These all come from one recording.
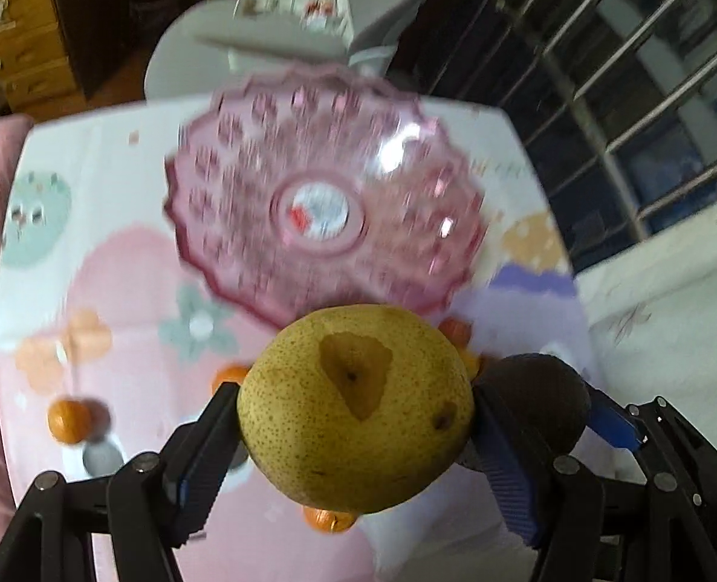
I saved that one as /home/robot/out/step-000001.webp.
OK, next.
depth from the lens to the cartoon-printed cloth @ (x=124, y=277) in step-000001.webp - 288 millimeters
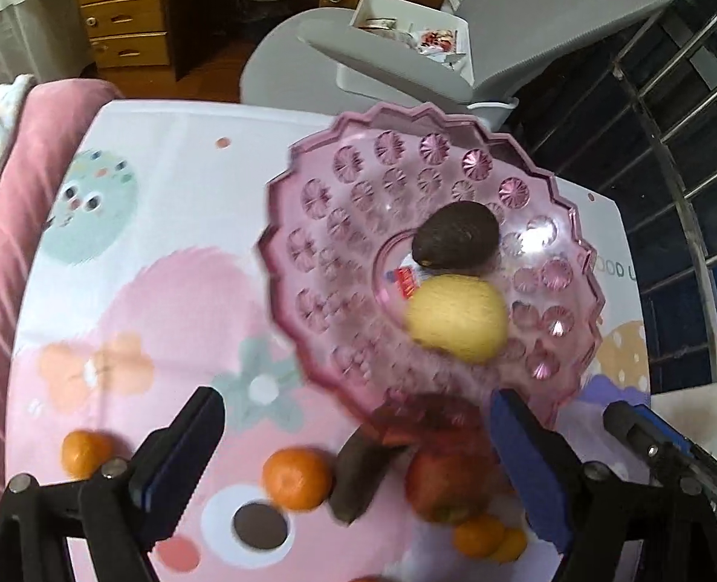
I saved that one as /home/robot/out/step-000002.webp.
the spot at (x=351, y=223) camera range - 294 millimeters
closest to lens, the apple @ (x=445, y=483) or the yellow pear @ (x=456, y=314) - the apple
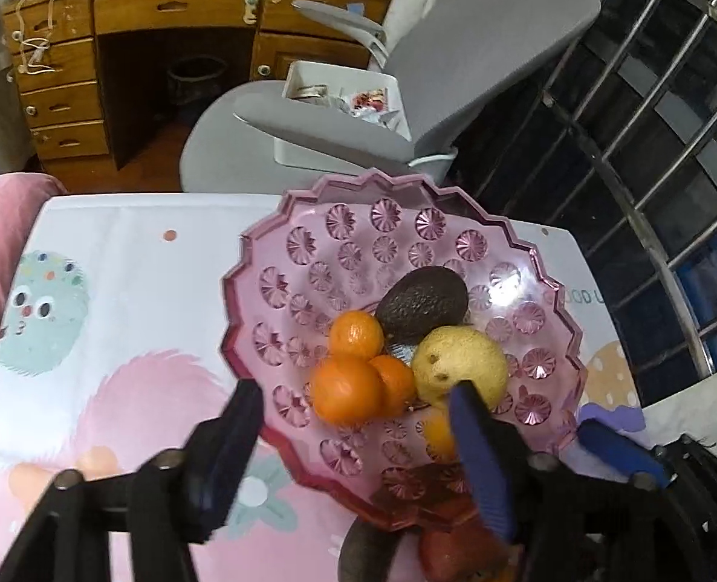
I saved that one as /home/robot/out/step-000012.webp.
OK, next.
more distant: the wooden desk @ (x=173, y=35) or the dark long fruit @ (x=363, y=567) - the wooden desk
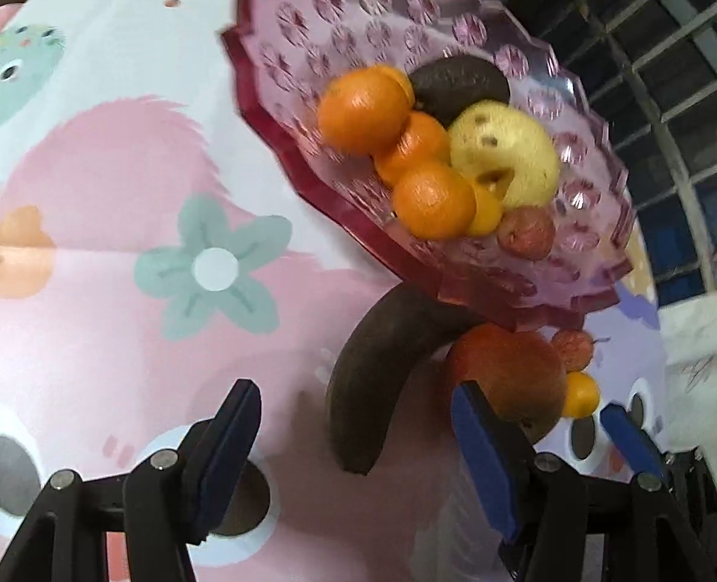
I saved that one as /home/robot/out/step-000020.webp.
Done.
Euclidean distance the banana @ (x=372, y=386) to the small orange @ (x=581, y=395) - 148 millimeters
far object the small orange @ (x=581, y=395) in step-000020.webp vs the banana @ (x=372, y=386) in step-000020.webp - the small orange
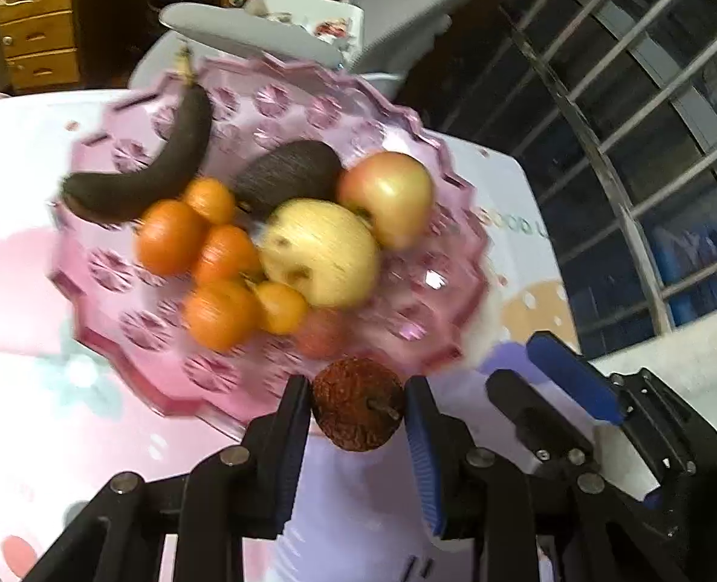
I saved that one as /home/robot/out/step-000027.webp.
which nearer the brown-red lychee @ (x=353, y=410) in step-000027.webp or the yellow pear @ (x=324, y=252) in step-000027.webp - the brown-red lychee
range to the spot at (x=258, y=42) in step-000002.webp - 1219 millimeters
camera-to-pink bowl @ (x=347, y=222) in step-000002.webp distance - 291 millimeters
